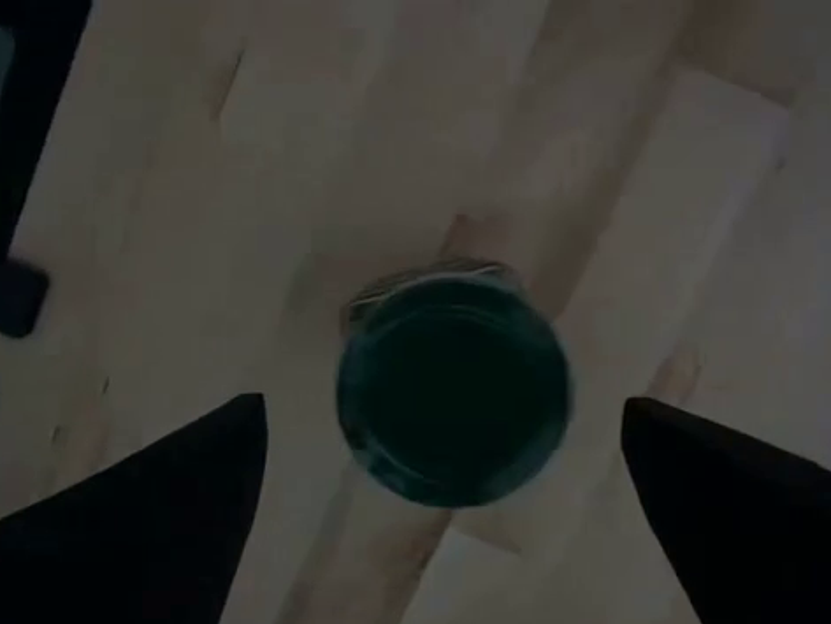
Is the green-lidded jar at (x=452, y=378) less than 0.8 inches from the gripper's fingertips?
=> yes
